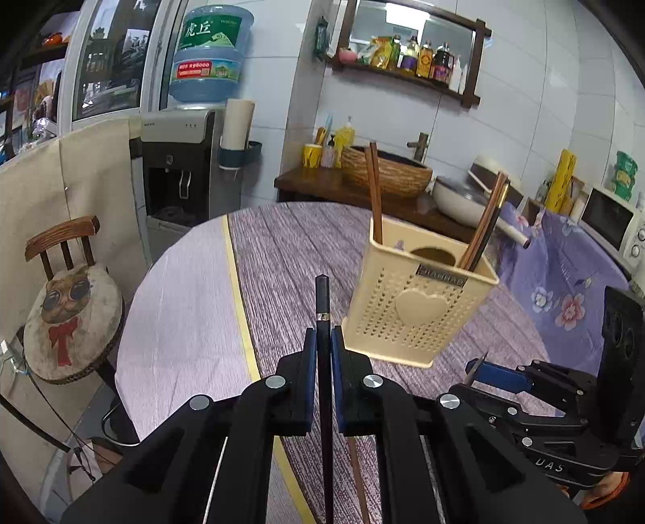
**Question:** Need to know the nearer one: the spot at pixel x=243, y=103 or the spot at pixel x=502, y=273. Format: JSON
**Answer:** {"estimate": "spot at pixel x=243, y=103"}

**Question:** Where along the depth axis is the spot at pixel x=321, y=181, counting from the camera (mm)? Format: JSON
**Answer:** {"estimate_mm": 895}

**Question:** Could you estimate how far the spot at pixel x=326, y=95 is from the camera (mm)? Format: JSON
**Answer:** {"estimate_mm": 1015}

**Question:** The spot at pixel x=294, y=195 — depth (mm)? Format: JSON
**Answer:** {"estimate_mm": 938}

